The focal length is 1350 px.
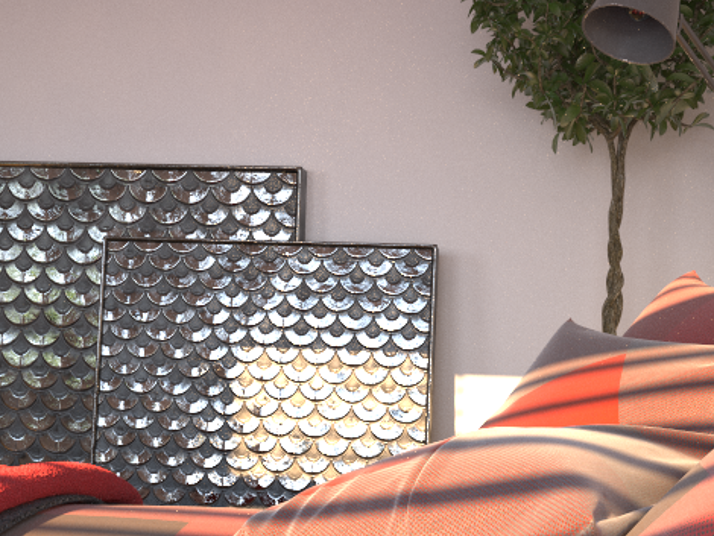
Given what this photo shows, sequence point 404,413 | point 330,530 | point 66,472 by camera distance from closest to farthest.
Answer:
point 330,530 < point 66,472 < point 404,413

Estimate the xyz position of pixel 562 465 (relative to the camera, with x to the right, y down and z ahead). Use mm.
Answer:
(177, 170, 1154)

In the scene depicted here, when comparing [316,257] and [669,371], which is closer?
[669,371]

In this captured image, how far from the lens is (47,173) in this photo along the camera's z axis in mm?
4239

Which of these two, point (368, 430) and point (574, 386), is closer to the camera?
point (574, 386)

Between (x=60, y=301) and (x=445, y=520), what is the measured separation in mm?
3177

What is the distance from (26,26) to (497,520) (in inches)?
139

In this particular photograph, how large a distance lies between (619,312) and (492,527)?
265cm

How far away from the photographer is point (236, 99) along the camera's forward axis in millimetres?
4239

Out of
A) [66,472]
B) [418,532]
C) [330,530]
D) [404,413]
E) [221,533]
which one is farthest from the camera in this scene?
[404,413]

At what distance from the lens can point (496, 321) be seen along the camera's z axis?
414 centimetres

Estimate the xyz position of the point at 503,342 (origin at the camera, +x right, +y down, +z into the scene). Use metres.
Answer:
(0.45, 0.23, 4.14)

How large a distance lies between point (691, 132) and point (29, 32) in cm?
210

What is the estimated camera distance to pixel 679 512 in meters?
1.00

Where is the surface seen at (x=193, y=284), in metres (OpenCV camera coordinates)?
(-0.50, 0.05, 4.08)

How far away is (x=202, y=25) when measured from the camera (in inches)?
167

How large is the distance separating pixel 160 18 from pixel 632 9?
6.37ft

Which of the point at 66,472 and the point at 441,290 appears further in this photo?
the point at 441,290

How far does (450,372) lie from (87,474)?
1929mm

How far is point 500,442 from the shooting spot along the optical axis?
128 cm

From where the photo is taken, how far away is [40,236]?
4.23 meters

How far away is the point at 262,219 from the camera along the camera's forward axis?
4139 mm

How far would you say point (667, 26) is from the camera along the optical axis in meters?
2.67
